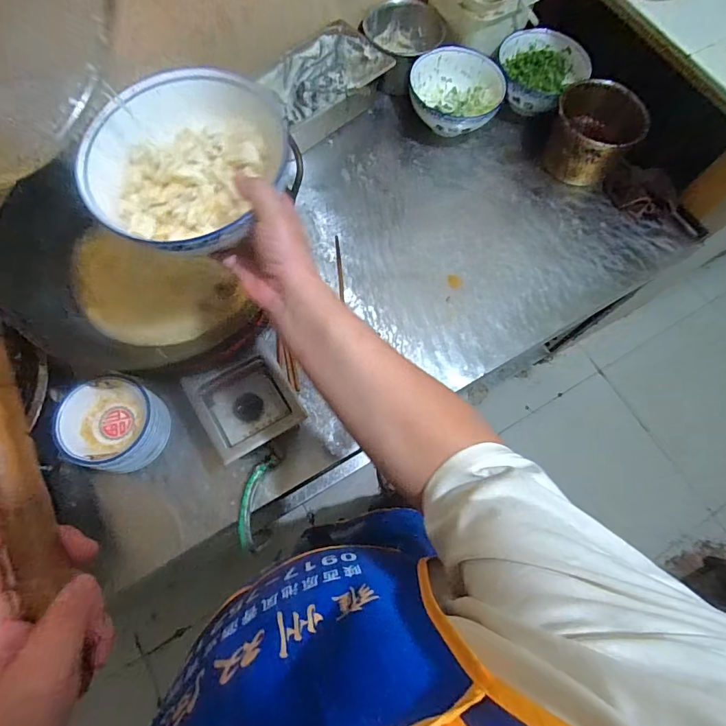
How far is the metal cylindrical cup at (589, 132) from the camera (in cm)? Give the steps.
Edges: (592, 78), (592, 187)
Physical size ≈ 22.1 cm
Size in pixels = 187 - 78 = 109 px
Focal length ≈ 420 px
Distance from the camera = focal length * physical size / size in pixels = 420 * 22.1 / 109 = 85.2 cm
